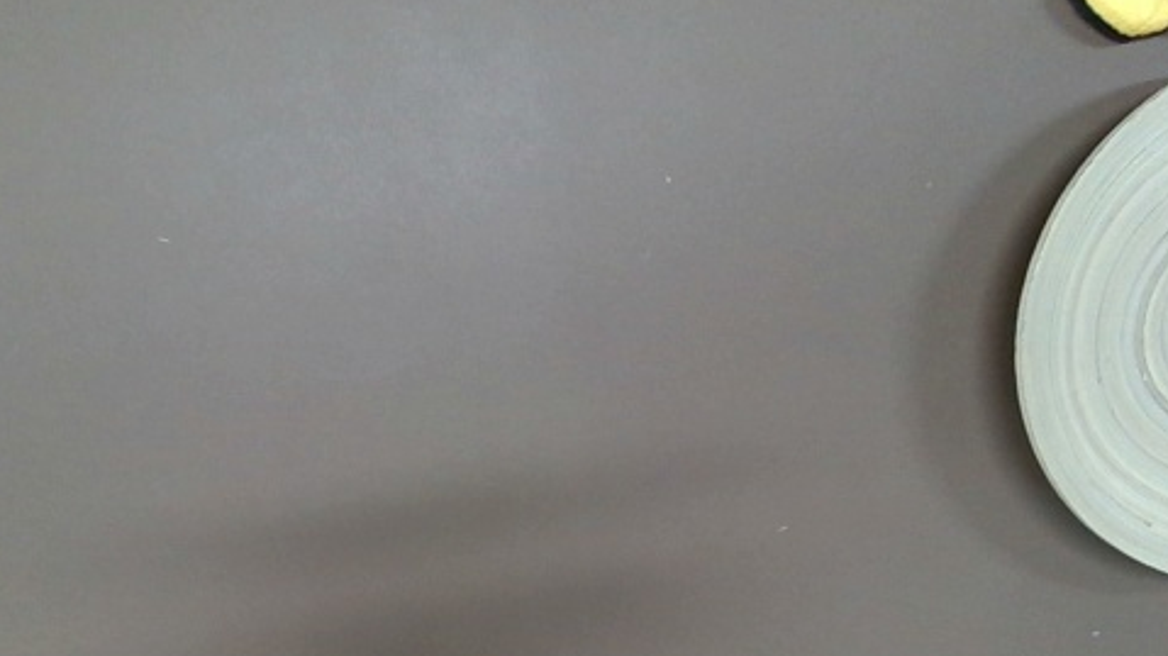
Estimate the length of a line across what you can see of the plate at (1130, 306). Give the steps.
Real size ≈ 24.6 cm
Opposite edges: (1127, 118), (1127, 554)
Size in pixels = 554 - 118 = 436 px
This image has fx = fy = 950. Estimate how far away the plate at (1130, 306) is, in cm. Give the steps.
Depth = focal length · real size / size in pixels = 950 · 24.6 / 436 = 53.6 cm
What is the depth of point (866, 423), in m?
0.549
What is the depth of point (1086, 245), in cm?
50.9
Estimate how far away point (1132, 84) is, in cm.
51.5
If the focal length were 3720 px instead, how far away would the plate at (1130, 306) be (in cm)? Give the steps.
Depth = focal length · real size / size in pixels = 3720 · 24.6 / 436 = 209.9 cm
